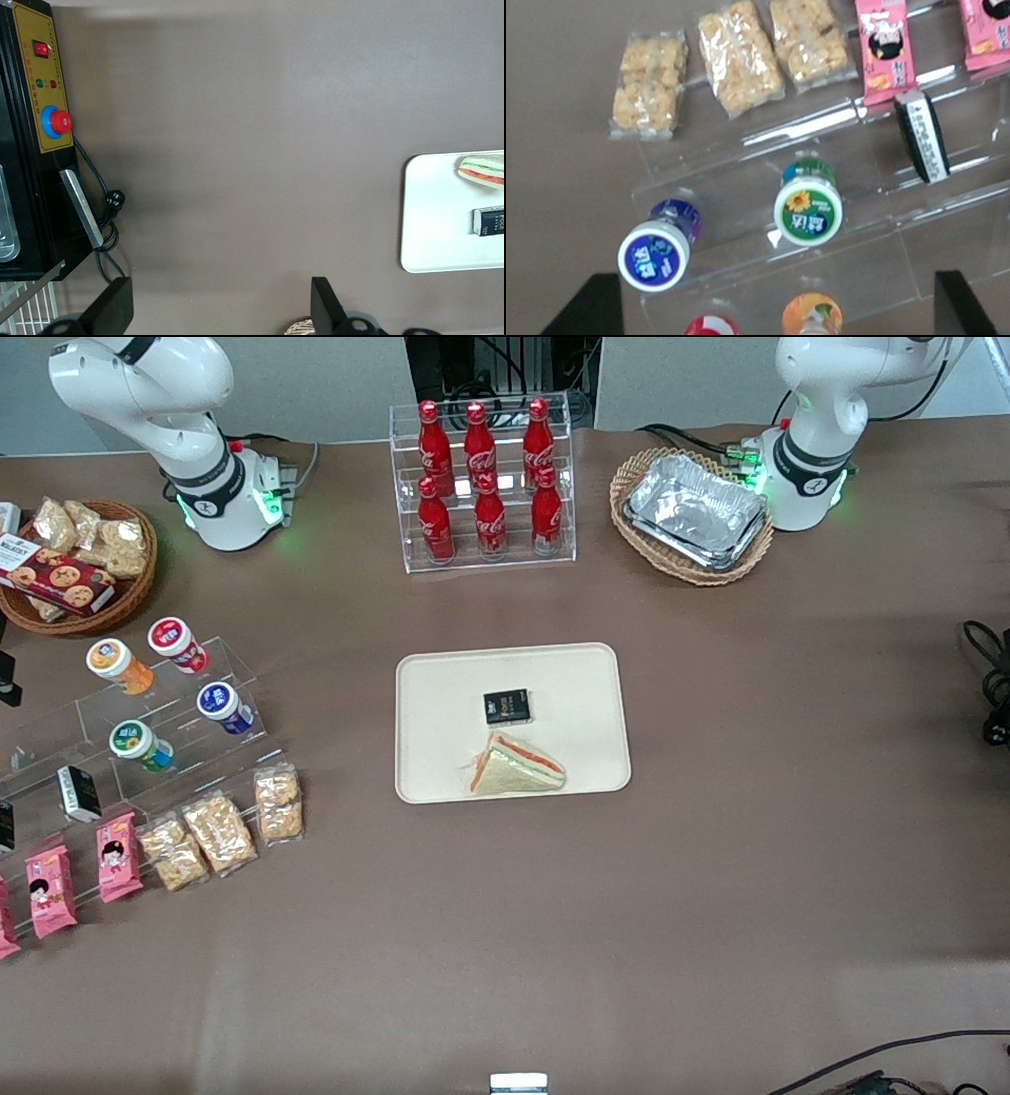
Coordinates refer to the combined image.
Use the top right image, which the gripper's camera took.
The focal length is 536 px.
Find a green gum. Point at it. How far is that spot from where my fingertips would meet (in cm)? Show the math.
Where the fingertips would meet: at (782, 277), depth ≈ 15.5 cm
Green gum: at (810, 204), depth ≈ 43.4 cm
Forward = object depth − fingertip depth = 43.4 − 15.5 = 27.9 cm
Right of the fingertips ≈ 0.4 cm
Down from the fingertips ≈ 3.7 cm
Straight-line distance = √(forward² + right² + down²) = √(27.9² + 0.4² + 3.7²) = 28.1 cm
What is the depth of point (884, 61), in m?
0.521
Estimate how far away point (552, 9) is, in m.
0.575
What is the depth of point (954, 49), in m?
0.582
